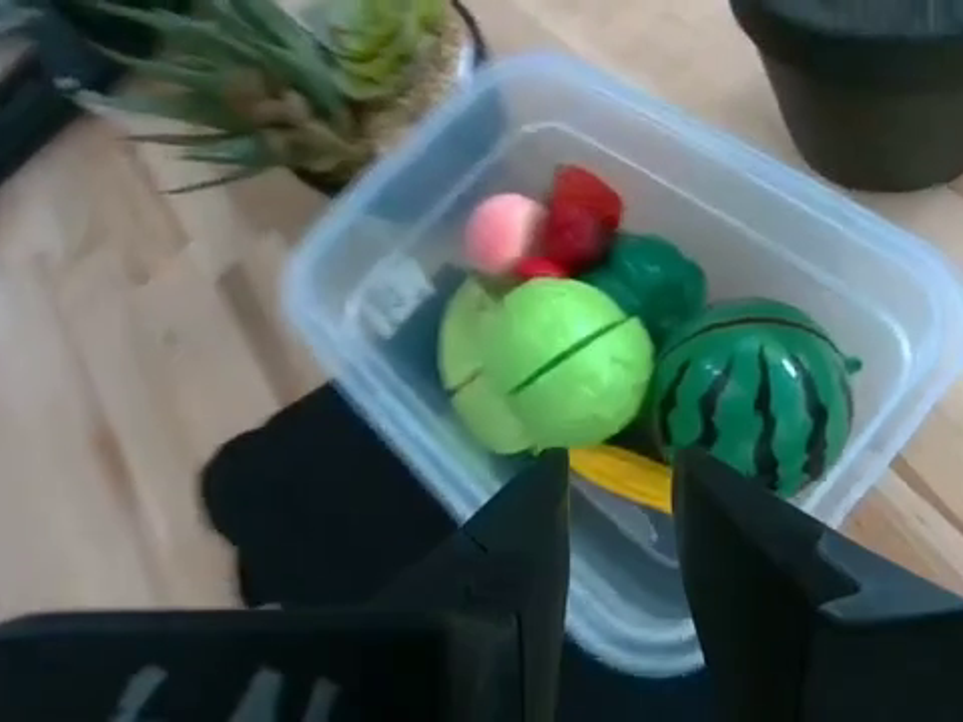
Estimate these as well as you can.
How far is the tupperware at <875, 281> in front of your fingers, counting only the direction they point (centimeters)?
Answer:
About 6.8 centimeters along the axis.
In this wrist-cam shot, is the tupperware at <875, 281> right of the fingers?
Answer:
Yes.
